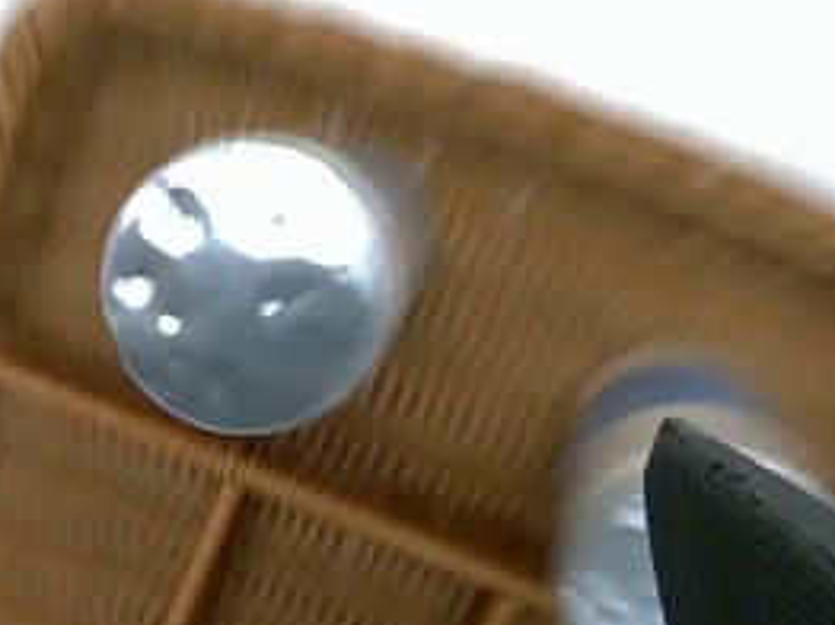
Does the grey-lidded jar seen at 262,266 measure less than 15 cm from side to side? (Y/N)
Y
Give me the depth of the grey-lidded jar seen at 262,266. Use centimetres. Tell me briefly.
25.6 cm.
